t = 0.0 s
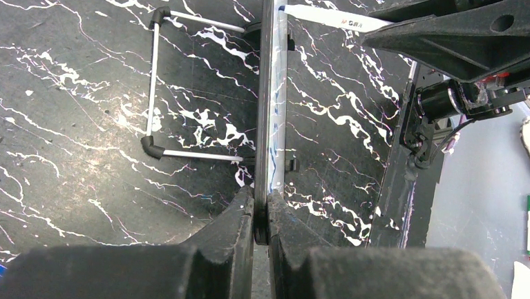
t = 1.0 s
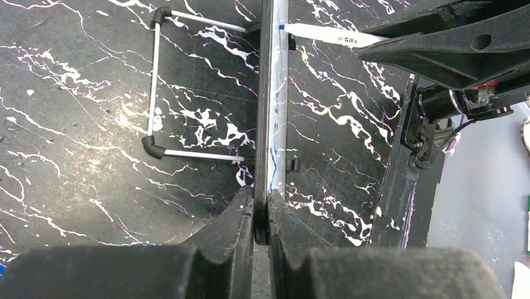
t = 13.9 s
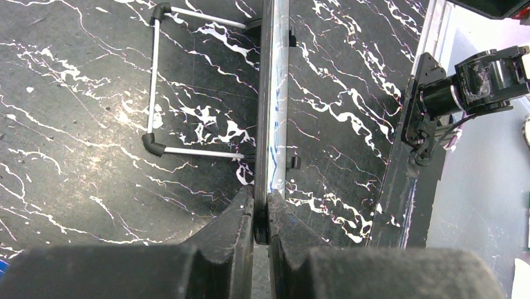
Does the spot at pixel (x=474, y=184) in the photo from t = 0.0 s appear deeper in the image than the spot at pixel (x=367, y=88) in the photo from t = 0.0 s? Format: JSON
{"result": true}
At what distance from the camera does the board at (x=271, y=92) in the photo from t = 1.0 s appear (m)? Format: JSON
{"result_m": 0.138}
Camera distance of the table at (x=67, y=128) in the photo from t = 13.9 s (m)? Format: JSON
{"result_m": 0.256}
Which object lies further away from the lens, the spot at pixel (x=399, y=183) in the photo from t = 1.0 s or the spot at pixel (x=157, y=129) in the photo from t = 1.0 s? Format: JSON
{"result": "spot at pixel (x=399, y=183) in the photo from t = 1.0 s"}
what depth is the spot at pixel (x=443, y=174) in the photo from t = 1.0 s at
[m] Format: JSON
{"result_m": 0.530}
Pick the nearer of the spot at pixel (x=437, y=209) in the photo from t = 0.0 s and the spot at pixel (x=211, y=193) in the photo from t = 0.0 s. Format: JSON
{"result": "spot at pixel (x=211, y=193) in the photo from t = 0.0 s"}
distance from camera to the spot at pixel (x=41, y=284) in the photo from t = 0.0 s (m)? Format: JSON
{"result_m": 0.030}
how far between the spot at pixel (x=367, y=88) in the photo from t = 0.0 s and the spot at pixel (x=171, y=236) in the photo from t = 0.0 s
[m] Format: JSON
{"result_m": 0.360}
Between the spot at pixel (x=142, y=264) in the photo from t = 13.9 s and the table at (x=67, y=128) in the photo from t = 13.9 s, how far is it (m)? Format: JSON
{"result_m": 0.276}
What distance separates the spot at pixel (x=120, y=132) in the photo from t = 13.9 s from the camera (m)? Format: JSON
{"result_m": 0.276}
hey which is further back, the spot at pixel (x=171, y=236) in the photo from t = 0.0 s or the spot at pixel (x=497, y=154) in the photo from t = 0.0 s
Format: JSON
{"result": "spot at pixel (x=497, y=154) in the photo from t = 0.0 s"}
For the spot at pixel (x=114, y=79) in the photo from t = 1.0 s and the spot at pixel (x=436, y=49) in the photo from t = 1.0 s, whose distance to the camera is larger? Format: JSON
{"result": "spot at pixel (x=114, y=79) in the photo from t = 1.0 s"}
